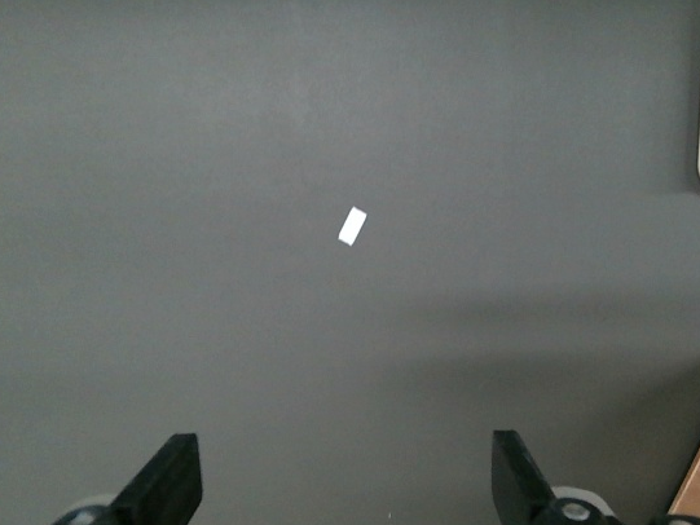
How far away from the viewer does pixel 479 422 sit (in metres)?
0.565

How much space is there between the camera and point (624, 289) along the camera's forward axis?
52.0 cm

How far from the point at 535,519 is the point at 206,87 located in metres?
0.532

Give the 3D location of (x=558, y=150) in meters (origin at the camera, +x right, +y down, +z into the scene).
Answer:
(0.214, -0.115, 0.506)

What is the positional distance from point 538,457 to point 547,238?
0.837 ft

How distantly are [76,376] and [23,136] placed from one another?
0.281 metres

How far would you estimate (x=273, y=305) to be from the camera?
57.2cm

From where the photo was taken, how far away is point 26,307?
60.9 centimetres

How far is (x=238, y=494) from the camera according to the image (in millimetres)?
620

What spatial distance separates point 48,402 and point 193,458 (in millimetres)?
591

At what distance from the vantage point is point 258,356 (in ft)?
1.918

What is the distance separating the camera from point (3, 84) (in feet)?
1.856

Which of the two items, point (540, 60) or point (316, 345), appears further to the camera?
point (316, 345)

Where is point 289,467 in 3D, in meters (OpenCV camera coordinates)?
(-0.073, 0.248, 0.605)

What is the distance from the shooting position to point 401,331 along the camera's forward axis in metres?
0.559

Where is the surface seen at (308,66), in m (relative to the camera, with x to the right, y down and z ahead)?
(-0.042, -0.201, 0.523)

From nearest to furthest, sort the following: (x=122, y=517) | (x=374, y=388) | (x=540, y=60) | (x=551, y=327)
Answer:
(x=122, y=517)
(x=540, y=60)
(x=551, y=327)
(x=374, y=388)

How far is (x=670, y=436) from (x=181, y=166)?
62.2 centimetres

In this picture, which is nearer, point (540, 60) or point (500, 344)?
point (540, 60)

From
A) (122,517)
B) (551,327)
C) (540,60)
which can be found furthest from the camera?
(551,327)

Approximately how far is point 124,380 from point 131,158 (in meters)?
0.262

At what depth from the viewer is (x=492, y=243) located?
530mm
